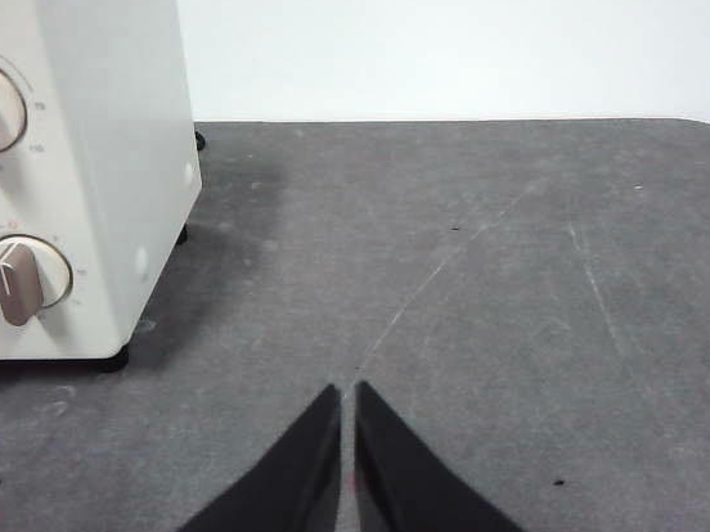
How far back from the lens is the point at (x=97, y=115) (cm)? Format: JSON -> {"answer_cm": 24.9}
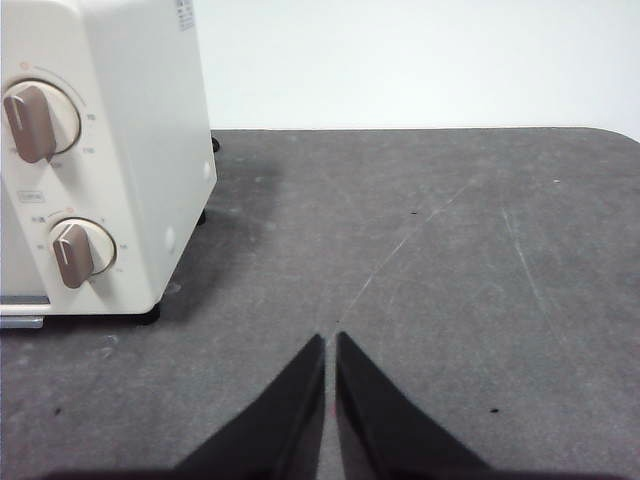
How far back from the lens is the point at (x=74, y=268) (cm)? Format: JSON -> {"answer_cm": 24.6}
